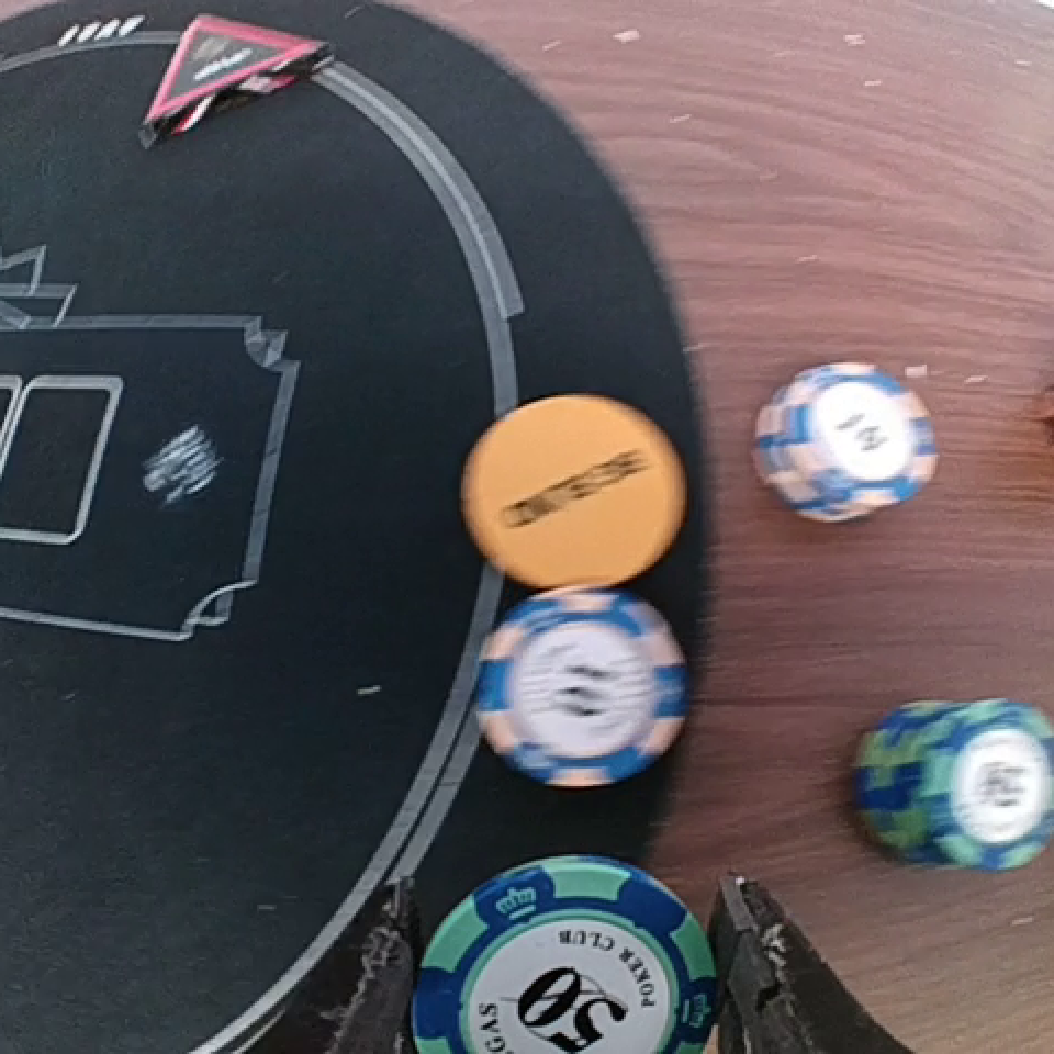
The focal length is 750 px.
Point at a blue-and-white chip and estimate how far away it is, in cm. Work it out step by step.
Pixel: (582, 686)
Edges: (582, 589), (582, 787)
Span in the image = 787 - 589 = 198 px
Actual span ≈ 4.1 cm
Distance from the camera = focal length * actual span / span in the image = 750 * 4.1 / 198 = 15.5 cm
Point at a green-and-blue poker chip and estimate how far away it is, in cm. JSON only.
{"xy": [561, 949], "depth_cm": 8.3}
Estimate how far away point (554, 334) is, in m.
0.192
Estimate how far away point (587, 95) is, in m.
0.233
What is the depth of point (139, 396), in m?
0.175
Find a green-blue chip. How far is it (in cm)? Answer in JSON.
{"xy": [962, 782], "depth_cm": 14.0}
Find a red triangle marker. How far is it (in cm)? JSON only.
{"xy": [225, 66], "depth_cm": 20.9}
